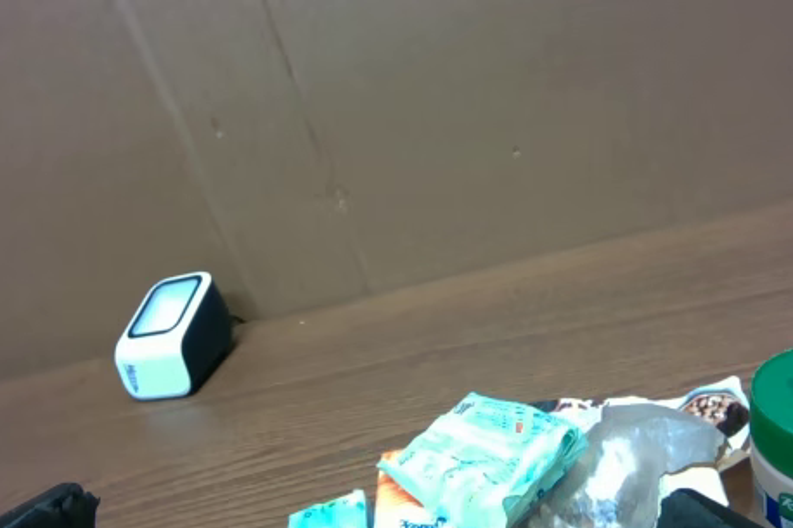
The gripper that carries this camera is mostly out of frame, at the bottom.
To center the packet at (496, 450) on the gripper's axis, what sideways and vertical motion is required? Right: 0.053 m; down: 0.115 m.
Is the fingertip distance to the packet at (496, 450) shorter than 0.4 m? Yes.
